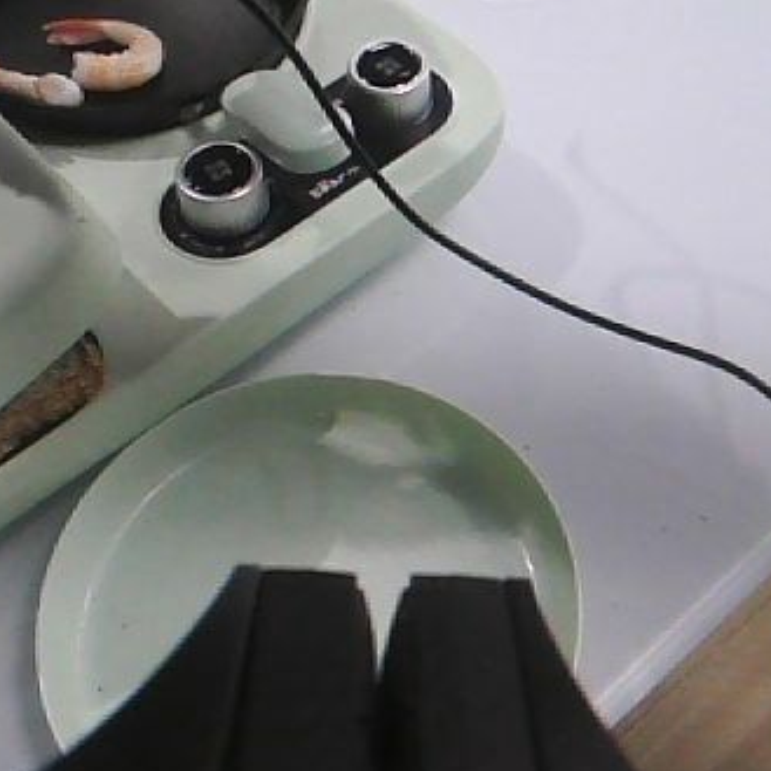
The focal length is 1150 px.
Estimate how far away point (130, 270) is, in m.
0.421
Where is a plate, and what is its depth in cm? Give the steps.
Pixel: (362, 476)
Edges: (46, 584), (549, 497)
Size in pixels = sqrt((549 - 46)^2 + (584 - 497)^2) = 510 px
Physical size: about 17.8 cm
Depth = focal length * physical size / size in pixels = 1150 * 17.8 / 510 = 40.1 cm
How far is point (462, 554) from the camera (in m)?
0.413
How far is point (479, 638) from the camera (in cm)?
10.0
